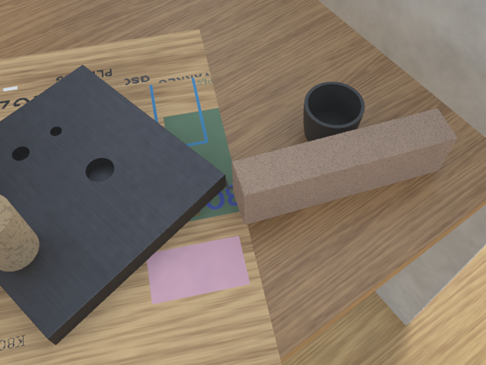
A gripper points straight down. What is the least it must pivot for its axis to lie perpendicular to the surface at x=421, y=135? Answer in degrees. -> 0°
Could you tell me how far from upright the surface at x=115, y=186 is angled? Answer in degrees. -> 90°
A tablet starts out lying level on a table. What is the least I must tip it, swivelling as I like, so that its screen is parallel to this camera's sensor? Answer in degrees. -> 32°
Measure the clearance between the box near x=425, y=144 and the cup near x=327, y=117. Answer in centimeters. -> 1.3 cm
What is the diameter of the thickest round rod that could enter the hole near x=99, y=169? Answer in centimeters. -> 2.7 cm
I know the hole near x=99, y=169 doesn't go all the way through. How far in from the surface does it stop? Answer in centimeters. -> 1.3 cm
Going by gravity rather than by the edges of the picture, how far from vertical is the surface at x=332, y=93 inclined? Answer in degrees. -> 4°
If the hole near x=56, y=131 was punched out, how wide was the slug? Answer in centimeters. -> 1.2 cm
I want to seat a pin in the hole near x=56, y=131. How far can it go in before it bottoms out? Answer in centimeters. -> 0.8 cm
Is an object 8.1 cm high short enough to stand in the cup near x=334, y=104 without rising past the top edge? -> No
